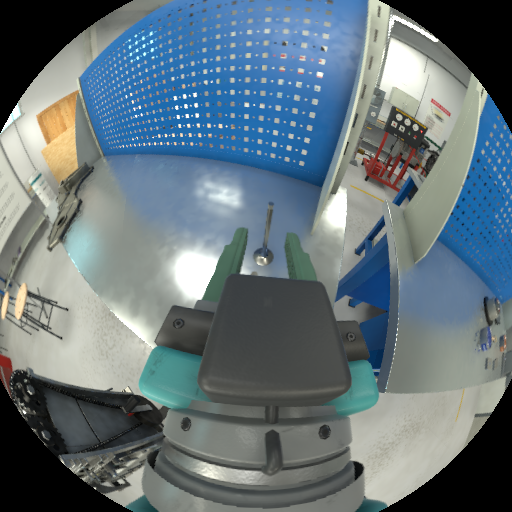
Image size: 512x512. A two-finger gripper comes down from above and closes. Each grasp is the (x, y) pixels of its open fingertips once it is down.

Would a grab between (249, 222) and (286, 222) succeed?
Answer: Yes

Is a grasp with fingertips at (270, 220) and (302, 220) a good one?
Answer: No

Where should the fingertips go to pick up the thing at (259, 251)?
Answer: [[255, 222], [280, 225]]

